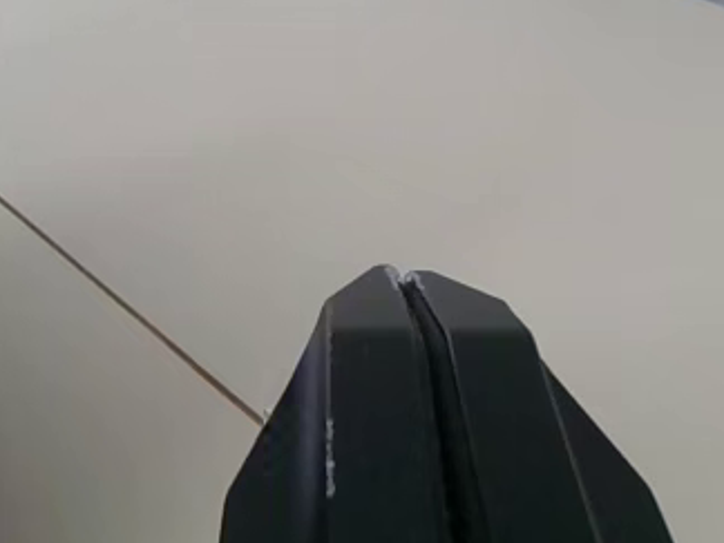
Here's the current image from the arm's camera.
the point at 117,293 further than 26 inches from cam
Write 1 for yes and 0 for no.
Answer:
0
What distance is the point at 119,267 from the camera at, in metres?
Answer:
0.281 metres
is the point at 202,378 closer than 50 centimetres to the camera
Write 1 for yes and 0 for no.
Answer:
1
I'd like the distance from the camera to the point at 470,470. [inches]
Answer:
2.5 inches
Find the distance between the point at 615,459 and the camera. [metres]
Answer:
0.069 metres
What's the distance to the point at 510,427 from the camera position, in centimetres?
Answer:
6.7 centimetres
